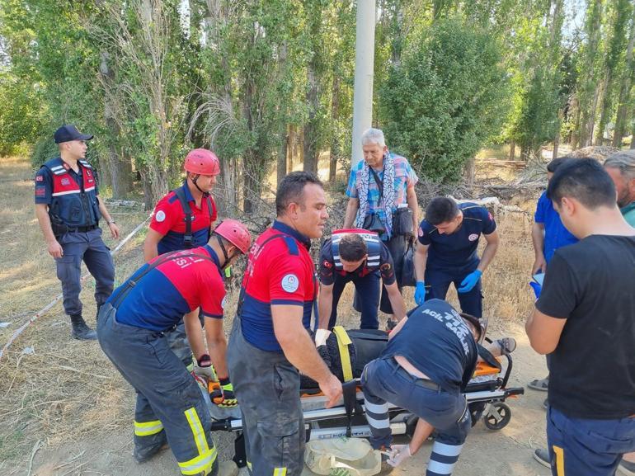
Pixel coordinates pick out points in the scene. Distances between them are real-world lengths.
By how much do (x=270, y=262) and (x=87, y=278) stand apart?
17.9 ft

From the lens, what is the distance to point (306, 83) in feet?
39.1

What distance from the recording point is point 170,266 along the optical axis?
8.34 ft

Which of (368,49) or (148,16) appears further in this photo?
(148,16)

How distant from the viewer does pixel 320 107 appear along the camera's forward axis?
14391 mm

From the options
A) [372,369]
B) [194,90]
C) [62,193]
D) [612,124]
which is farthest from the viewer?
[612,124]

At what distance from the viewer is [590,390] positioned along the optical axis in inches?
72.5

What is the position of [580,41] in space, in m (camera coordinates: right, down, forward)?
(13.53, -10.11, 23.03)

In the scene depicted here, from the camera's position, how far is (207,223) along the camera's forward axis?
148 inches

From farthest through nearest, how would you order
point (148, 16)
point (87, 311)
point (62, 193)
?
point (148, 16), point (87, 311), point (62, 193)

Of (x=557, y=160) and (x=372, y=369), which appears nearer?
(x=372, y=369)

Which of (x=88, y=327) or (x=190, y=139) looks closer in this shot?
(x=88, y=327)

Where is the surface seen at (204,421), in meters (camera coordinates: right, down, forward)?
(-0.67, 1.10, 2.67)

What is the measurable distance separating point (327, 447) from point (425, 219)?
187 cm

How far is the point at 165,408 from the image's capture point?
2.58 meters

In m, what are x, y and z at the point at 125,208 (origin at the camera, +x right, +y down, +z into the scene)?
(-5.07, -0.79, 11.83)

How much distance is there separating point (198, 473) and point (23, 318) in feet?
12.1

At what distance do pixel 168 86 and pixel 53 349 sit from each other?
6.09 m

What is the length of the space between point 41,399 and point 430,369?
321 centimetres

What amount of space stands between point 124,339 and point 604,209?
242cm

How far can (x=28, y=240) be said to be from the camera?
8.55 metres

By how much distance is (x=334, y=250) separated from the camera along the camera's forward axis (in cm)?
351

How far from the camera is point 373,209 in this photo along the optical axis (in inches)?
168
